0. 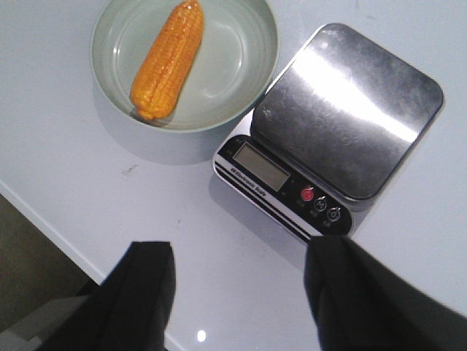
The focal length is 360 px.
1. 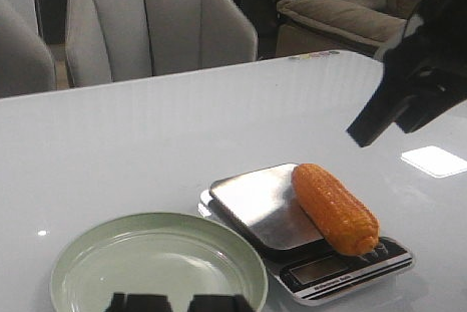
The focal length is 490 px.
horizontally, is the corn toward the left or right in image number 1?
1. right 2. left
1.
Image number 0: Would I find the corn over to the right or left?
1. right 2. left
2.
